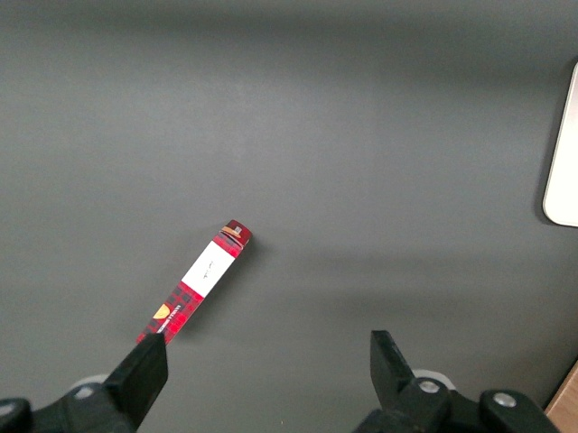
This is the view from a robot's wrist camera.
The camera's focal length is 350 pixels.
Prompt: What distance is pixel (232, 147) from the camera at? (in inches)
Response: 21.1

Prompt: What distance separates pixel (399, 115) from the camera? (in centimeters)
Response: 52.5

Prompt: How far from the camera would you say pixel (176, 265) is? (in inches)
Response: 22.2

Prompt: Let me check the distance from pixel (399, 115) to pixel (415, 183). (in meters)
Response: 0.106

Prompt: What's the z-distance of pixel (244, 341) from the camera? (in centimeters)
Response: 58.3

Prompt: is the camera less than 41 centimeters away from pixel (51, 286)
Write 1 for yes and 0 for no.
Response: 0

